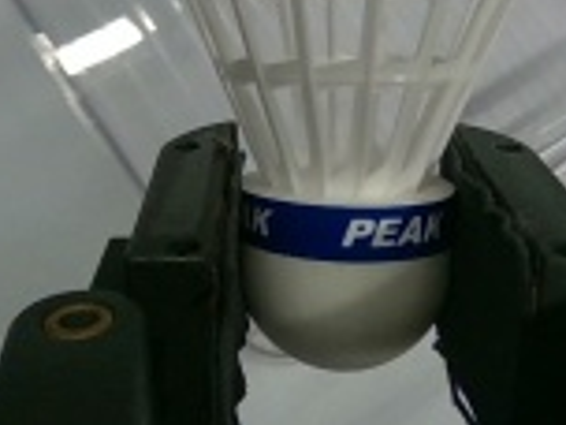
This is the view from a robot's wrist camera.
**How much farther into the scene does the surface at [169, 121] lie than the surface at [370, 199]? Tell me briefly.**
5.9 in, approximately.

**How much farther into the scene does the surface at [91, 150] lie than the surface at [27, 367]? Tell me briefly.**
6.3 in, approximately.

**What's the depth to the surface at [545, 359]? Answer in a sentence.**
I'd estimate 2.9 in.

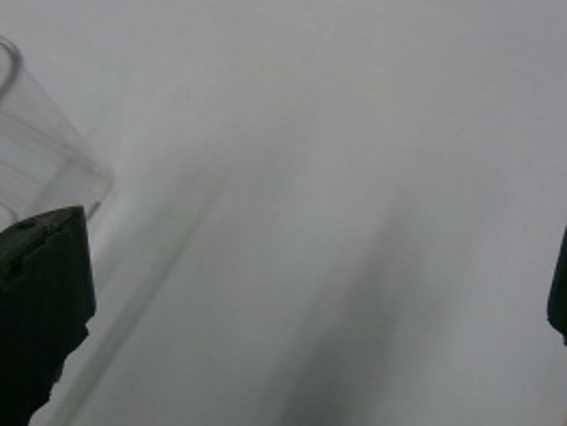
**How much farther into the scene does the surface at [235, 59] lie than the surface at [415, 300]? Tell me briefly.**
1.3 in, approximately.

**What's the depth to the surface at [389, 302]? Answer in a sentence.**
I'd estimate 6.9 in.

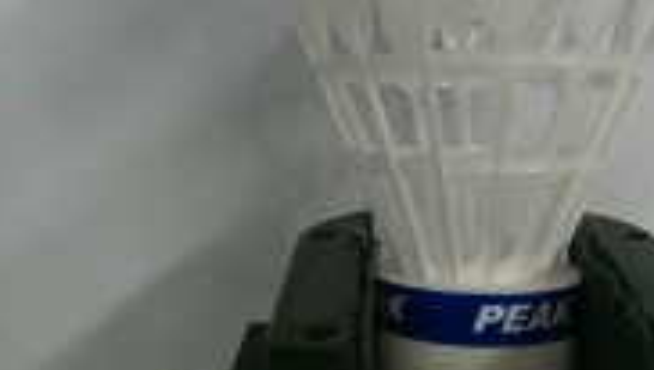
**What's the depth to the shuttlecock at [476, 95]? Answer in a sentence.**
I'd estimate 2.6 in.

